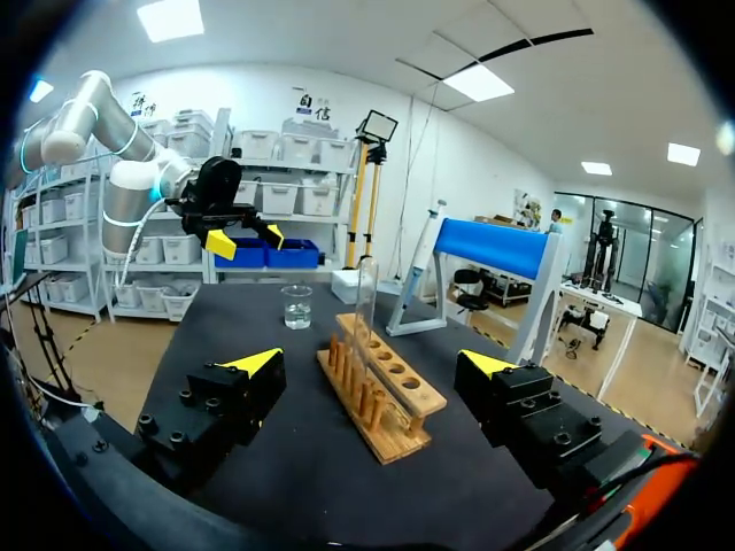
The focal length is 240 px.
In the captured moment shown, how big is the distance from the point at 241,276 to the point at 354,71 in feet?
8.06

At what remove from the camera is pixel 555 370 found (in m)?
1.53

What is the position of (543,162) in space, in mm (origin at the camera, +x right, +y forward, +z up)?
(3438, 3627, 2128)

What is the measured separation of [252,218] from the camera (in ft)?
1.13

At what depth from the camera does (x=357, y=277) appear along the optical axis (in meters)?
0.73

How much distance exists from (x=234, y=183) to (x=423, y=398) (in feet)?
1.26

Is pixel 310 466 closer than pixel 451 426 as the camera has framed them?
Yes

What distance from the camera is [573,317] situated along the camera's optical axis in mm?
2224

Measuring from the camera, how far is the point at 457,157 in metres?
3.01

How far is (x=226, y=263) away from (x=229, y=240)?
167.5 centimetres

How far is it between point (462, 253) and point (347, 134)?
7.880 feet

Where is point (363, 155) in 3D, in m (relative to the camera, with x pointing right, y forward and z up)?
(-0.072, 1.782, 0.896)

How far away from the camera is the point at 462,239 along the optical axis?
0.42 m

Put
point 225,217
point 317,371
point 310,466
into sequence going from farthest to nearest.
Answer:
point 317,371 > point 225,217 > point 310,466

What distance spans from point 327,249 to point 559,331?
299.4 cm

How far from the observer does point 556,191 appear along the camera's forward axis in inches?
178.63

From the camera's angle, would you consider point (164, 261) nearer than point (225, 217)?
No

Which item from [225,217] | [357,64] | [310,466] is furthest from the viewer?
[357,64]

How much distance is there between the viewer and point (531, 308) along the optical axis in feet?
0.89

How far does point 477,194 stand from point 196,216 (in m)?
3.72

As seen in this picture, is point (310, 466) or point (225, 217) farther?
point (225, 217)

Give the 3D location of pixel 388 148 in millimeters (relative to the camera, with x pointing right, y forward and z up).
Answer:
(187, 2555, 1380)

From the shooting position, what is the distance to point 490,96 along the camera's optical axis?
201.6cm
